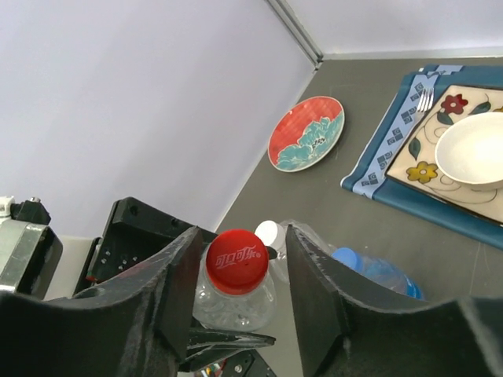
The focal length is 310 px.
Input: To reach the bottle @ <222, 305>, which way would the blue cap @ <348, 257> need to slide across the image, right or left? Format: JSON
Output: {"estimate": "left"}
Input: Is the red cap @ <238, 255> broader than 1 cm? Format: JSON
Output: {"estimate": true}
Input: Taking the red cap @ <238, 255> as the fixed target, in which direction, right or left, must the blue cap @ <348, 257> travel within the frame? Format: JSON
Output: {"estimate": "left"}
